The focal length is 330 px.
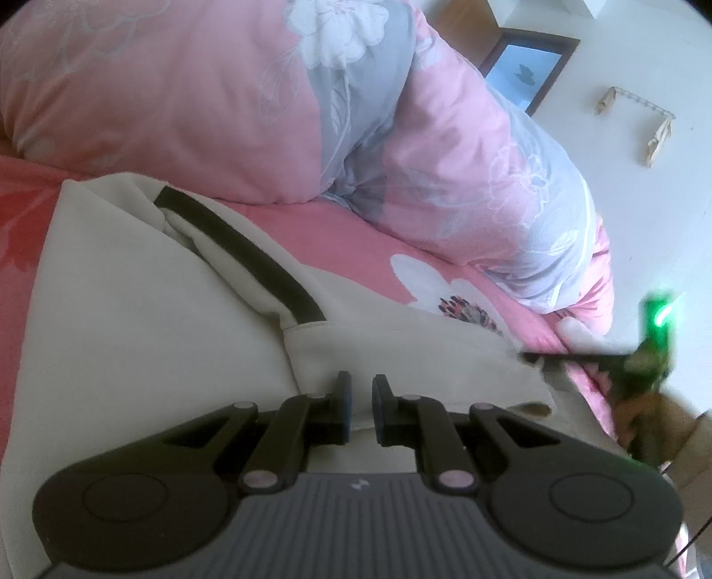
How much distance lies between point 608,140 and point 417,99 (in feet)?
5.629

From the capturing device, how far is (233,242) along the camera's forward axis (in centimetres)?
16.7

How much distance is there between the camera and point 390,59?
0.792 ft

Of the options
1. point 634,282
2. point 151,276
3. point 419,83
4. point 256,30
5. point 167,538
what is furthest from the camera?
point 634,282

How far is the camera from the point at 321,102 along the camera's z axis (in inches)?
9.42

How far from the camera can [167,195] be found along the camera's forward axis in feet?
0.559

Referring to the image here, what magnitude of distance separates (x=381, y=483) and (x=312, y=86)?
0.889 ft

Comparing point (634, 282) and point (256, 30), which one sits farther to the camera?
point (634, 282)

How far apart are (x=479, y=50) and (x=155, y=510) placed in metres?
2.838

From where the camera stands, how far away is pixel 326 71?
0.730 feet

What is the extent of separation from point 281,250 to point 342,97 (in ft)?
0.560

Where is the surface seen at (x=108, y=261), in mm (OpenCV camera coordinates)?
(-110, -20, 116)

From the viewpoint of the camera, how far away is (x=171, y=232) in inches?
6.34

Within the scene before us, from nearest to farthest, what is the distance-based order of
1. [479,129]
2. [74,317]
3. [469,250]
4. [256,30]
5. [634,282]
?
[74,317]
[256,30]
[479,129]
[469,250]
[634,282]

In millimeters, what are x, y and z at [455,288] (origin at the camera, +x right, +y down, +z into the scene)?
(121, -22, 399)

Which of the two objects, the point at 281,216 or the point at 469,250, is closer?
the point at 281,216

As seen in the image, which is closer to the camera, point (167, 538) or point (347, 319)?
point (167, 538)

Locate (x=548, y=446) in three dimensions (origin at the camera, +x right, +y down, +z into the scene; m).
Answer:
(0.046, 0.033, 0.065)

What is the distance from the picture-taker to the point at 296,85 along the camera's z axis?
21.5 centimetres

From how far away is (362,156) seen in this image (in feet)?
1.101

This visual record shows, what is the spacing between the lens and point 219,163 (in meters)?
0.216

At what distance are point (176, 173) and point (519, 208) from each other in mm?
363

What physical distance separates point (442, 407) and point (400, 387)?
0.065m
